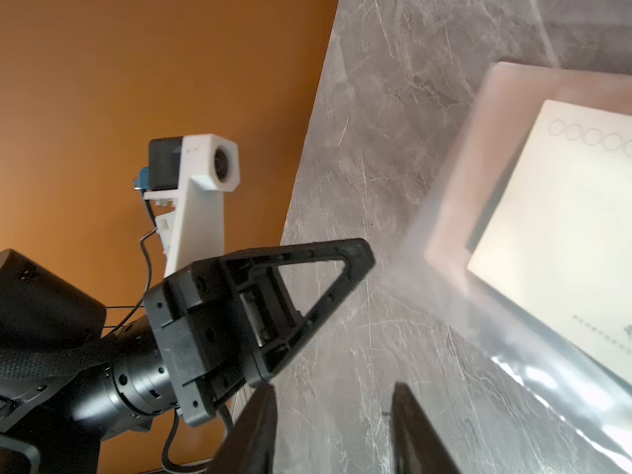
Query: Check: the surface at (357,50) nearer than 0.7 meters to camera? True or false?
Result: True.
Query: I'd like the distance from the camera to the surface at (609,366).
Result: Approx. 0.151 meters.
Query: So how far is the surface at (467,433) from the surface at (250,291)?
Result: Approx. 0.175 meters.
